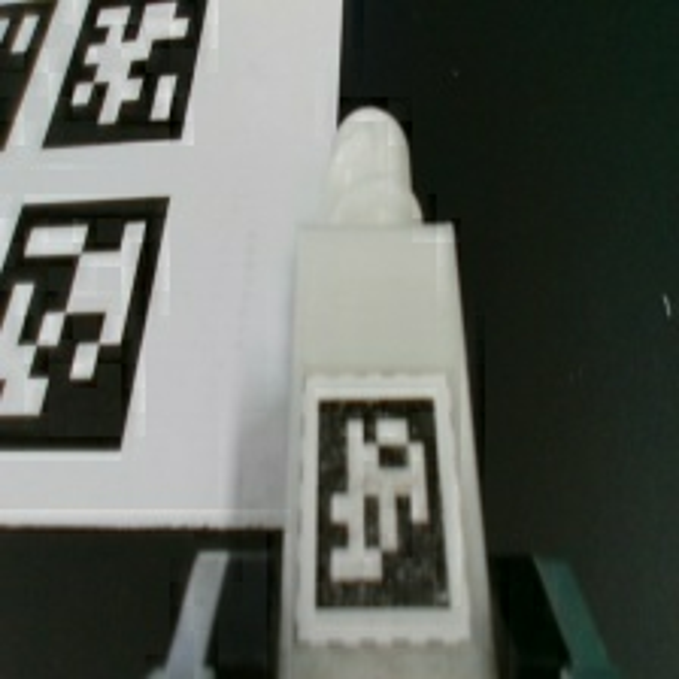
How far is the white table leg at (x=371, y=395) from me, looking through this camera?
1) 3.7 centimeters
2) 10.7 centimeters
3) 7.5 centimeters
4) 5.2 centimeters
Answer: 3)
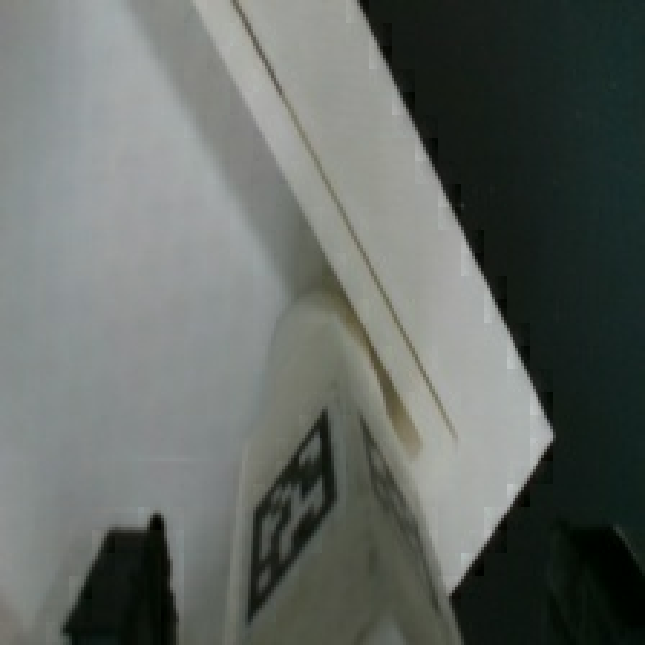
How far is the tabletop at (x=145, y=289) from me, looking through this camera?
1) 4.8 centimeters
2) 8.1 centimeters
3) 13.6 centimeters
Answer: 3)
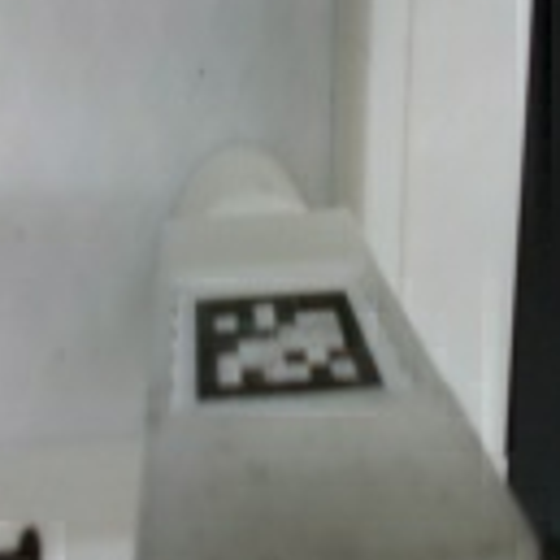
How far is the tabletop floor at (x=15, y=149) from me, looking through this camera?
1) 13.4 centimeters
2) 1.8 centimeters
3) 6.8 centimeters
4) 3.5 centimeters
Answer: 1)
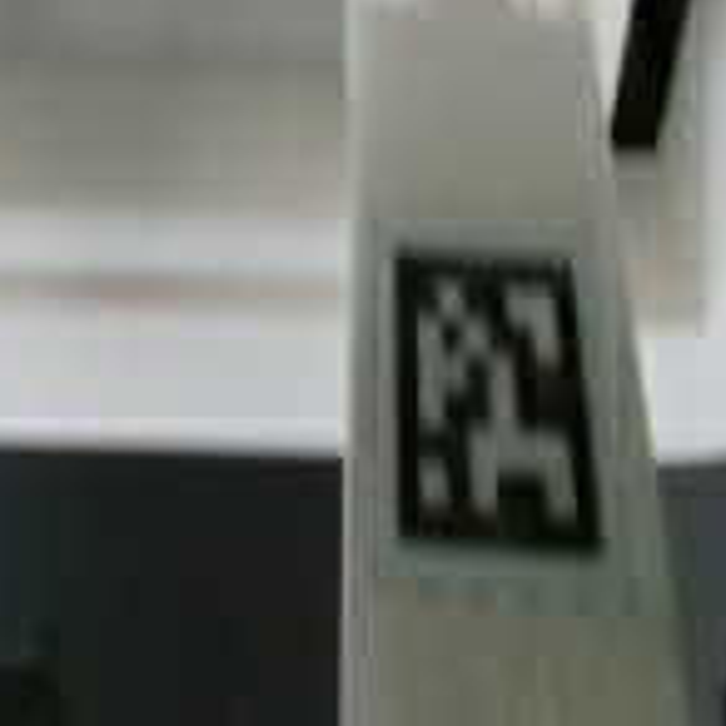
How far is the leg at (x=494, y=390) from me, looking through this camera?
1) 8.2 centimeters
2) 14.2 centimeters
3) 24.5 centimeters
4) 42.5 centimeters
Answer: 1)
